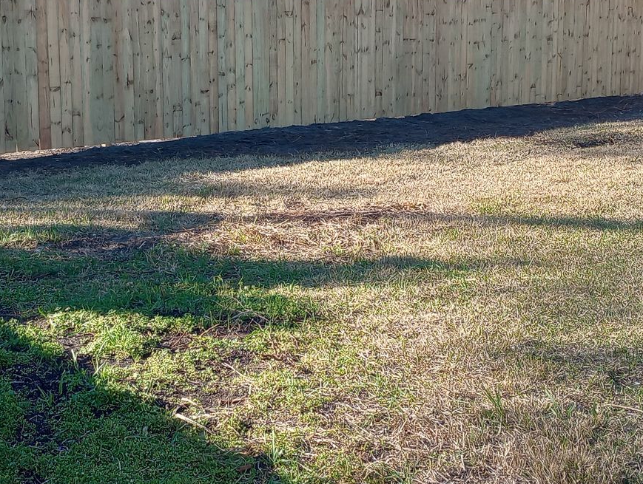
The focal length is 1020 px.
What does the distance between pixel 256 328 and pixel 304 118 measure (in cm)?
806

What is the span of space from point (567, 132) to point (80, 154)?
5.67 metres

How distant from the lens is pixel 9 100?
10.4 meters

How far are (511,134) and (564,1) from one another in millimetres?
4089

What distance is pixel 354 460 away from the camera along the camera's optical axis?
355 cm

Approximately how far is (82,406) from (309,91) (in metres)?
9.15

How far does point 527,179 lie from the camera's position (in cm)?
878

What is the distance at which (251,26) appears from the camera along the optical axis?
12.0m

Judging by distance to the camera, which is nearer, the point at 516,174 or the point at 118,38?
the point at 516,174

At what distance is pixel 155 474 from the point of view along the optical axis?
3420mm

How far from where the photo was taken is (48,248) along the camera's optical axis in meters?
6.44

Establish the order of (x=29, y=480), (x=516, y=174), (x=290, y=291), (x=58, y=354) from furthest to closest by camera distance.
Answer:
1. (x=516, y=174)
2. (x=290, y=291)
3. (x=58, y=354)
4. (x=29, y=480)

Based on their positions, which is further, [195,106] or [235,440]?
[195,106]

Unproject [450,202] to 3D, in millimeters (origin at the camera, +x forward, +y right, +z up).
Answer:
(7814, 970, 309)

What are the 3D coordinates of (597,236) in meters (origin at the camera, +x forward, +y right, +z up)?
(6.68, 1.76, 0.05)

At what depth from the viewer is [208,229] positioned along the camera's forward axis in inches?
275

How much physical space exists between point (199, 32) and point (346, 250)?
594cm

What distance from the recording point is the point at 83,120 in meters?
10.9

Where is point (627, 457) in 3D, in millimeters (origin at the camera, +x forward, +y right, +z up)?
(3533, 1015, -712)

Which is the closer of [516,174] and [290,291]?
[290,291]

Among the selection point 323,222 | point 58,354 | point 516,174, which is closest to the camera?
point 58,354

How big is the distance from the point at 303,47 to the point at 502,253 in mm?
6889

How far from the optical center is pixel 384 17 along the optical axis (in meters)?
13.2
